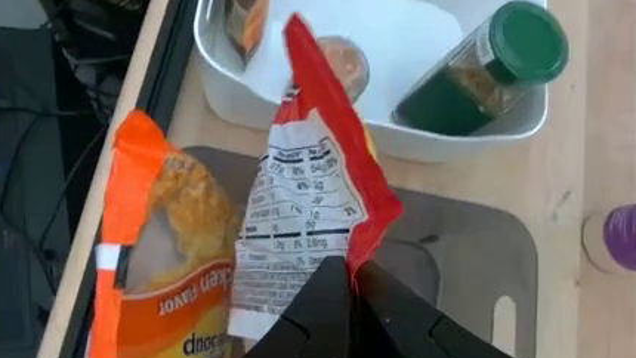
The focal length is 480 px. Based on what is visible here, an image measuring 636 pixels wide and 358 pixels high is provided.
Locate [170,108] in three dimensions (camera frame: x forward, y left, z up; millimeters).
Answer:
(285, 89, 42)

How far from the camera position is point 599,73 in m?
0.398

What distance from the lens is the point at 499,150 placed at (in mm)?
355

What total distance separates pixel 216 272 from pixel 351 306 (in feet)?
0.380

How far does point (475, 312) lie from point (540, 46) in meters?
0.166

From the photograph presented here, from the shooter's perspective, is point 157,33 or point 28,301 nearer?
point 157,33

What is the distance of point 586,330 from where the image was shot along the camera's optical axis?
1.108 feet

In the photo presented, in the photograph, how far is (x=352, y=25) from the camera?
0.343m

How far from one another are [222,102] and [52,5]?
78.1cm

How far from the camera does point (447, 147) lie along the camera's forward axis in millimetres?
286

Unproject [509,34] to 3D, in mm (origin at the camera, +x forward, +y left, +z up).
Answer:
(237, -92, 70)

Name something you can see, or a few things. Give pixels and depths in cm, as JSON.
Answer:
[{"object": "orange snack bag", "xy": [163, 272], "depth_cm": 16.6}]

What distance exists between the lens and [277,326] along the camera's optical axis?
71 millimetres

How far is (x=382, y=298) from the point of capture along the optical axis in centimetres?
8.2

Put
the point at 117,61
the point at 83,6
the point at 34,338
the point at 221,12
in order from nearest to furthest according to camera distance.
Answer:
the point at 221,12 → the point at 34,338 → the point at 83,6 → the point at 117,61

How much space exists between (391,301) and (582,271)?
32.4cm

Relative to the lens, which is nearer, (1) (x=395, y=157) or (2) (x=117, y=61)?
(1) (x=395, y=157)

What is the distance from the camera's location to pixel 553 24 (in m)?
0.245
